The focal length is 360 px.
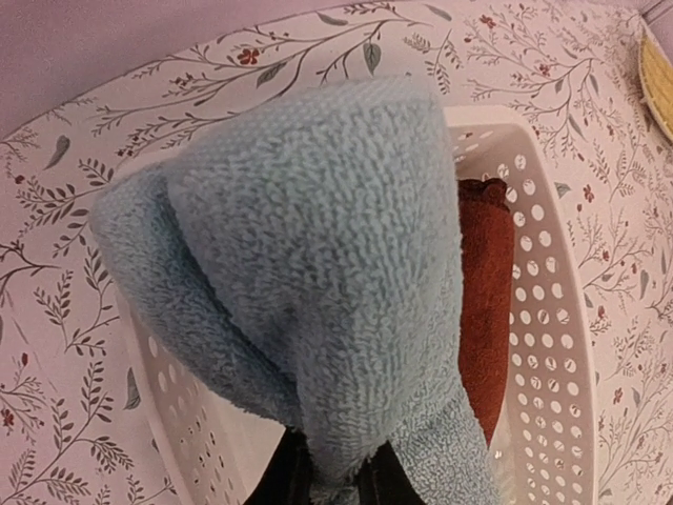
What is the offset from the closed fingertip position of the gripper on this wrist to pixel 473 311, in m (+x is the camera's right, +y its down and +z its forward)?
(0.068, -0.020, 0.071)

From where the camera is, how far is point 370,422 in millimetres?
67

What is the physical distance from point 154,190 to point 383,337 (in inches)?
2.11

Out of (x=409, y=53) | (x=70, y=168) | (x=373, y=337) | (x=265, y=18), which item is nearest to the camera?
(x=373, y=337)

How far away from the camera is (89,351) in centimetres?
18.1

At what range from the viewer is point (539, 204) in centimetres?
16.6

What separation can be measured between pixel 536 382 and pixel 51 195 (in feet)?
1.12

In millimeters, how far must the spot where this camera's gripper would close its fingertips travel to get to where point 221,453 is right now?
119

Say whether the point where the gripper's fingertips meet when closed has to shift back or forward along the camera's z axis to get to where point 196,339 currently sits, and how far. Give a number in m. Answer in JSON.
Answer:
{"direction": "back", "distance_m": 0.022}

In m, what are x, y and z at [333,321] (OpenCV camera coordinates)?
(0.000, 0.013, 0.063)

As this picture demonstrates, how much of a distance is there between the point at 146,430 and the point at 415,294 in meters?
0.20

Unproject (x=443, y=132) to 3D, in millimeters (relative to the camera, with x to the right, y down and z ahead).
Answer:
(20, -21, 62)

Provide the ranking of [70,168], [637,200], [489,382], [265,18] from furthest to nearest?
[637,200]
[265,18]
[70,168]
[489,382]

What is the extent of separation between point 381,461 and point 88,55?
0.881 feet

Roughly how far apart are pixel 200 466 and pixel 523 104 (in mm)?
353

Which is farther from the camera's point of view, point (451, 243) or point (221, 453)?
point (221, 453)

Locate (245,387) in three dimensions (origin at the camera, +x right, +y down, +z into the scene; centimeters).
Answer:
(-2.0, 3.1, 7.4)

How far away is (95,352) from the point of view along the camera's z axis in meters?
0.18

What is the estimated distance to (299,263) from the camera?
0.06 meters

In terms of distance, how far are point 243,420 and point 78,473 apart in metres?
0.13

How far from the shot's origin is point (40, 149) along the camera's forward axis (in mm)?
190

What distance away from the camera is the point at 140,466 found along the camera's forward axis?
0.574 ft

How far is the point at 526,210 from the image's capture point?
0.575 ft

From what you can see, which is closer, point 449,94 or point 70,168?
point 70,168

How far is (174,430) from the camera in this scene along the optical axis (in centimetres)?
12.1

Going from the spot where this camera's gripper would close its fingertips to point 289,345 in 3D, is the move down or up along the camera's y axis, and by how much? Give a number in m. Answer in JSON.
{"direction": "up", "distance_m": 0.032}

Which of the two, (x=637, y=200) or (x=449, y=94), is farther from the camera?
(x=637, y=200)
